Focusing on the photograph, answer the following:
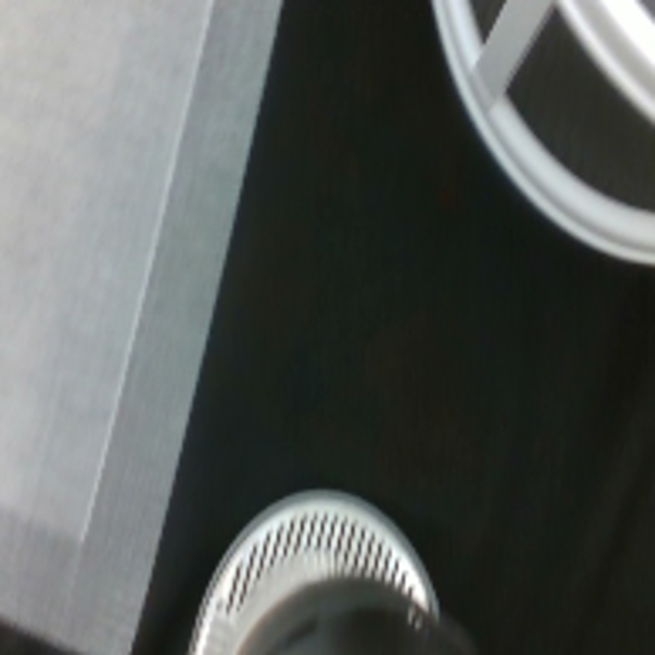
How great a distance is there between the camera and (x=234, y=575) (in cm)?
47.8

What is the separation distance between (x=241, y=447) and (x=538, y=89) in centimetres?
23.5

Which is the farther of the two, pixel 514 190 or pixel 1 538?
pixel 514 190

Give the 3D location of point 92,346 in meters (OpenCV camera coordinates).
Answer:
(-0.142, 0.007, 0.509)

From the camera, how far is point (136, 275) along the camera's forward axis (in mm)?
514

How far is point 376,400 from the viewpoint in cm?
51.5

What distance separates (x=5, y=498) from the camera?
50.0 centimetres

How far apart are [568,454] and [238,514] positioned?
20.8 centimetres

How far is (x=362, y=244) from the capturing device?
0.52 meters

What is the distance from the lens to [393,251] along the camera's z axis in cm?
52.3

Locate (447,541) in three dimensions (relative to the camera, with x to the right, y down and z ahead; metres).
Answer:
(0.074, 0.088, 0.511)

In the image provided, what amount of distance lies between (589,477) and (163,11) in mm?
332

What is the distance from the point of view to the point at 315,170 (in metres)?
0.52

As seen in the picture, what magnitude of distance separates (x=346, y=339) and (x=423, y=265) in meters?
0.06

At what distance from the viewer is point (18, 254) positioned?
0.51 metres

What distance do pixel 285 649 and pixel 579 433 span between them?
34.1cm

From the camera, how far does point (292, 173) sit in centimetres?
52.3

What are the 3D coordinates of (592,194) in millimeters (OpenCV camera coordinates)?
(164, -55, 509)

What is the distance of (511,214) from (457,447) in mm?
106
